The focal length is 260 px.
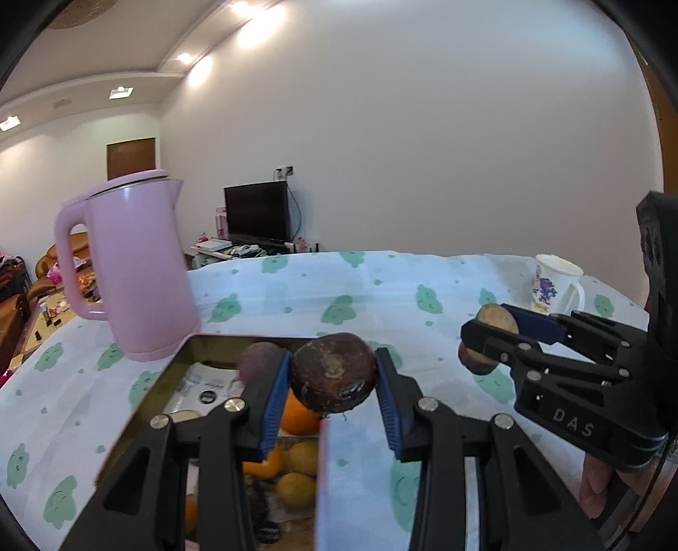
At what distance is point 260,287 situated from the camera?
402mm

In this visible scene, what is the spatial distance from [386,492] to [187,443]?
5.80 inches

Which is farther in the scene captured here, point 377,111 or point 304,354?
point 377,111

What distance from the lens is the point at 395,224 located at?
1.439 m

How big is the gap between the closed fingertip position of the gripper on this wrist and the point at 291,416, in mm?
83

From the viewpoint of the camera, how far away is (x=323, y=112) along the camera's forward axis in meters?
1.423

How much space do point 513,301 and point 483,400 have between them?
0.902 feet

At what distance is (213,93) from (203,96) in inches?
9.90

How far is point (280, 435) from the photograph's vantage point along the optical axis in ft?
0.607

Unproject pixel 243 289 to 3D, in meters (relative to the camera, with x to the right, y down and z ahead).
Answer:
(-0.143, -0.001, 0.399)

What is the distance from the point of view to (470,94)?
0.911 meters

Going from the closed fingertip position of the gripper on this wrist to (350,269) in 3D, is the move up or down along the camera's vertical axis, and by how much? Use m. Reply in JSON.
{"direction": "up", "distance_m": 0.068}

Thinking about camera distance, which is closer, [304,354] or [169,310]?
[304,354]

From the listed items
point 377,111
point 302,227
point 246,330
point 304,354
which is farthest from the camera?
point 302,227

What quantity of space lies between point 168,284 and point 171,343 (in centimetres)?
7.6

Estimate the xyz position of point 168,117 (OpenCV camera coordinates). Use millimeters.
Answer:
(-2449, -2570, 2634)

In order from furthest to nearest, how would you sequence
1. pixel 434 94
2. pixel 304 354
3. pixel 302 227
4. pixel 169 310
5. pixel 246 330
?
1. pixel 302 227
2. pixel 434 94
3. pixel 246 330
4. pixel 169 310
5. pixel 304 354

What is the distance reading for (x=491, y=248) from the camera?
115.9cm

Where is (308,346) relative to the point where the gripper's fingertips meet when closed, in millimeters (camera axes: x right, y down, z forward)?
(-10, -10, -18)

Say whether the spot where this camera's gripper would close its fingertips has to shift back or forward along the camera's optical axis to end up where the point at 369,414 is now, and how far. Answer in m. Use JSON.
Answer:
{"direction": "forward", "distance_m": 0.080}

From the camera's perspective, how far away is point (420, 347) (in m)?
0.297

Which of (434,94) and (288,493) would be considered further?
(434,94)

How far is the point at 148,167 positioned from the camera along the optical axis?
3.000 metres

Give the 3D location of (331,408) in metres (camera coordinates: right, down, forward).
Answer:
(0.000, 0.047, 0.096)

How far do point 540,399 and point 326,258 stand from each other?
385 millimetres

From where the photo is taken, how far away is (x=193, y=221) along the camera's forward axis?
2.789m

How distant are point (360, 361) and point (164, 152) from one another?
4336 mm
